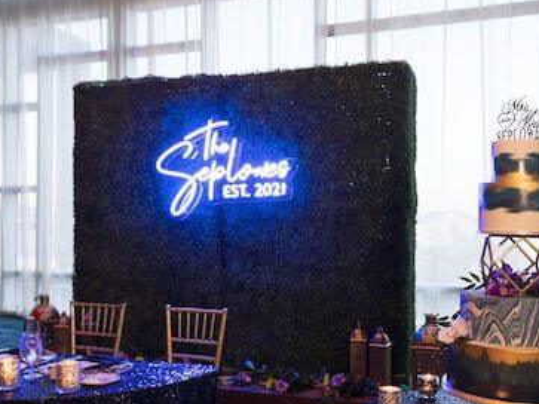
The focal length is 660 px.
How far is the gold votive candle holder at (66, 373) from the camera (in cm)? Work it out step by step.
Edges: (68, 358), (68, 392)
Actual span ~ 13.6 cm
Apparent span = 392 - 358 = 34 px
Depth = focal length * actual span / apparent span = 660 * 13.6 / 34 = 264.0 cm
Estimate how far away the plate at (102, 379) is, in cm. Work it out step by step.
Edges: (81, 379), (120, 379)
Actual span ~ 16.0 cm
Apparent span = 120 - 81 = 39 px
Depth = focal length * actual span / apparent span = 660 * 16.0 / 39 = 270.8 cm
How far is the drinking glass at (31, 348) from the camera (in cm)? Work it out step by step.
Edges: (28, 319), (33, 376)
Actual span ~ 25.7 cm
Apparent span = sqrt((33 - 28)**2 + (376 - 319)**2) = 57 px
Depth = focal length * actual span / apparent span = 660 * 25.7 / 57 = 297.6 cm
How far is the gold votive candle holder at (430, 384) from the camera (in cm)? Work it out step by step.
Edges: (428, 373), (428, 399)
Actual span ~ 10.6 cm
Apparent span = 399 - 373 = 26 px
Depth = focal length * actual span / apparent span = 660 * 10.6 / 26 = 269.1 cm
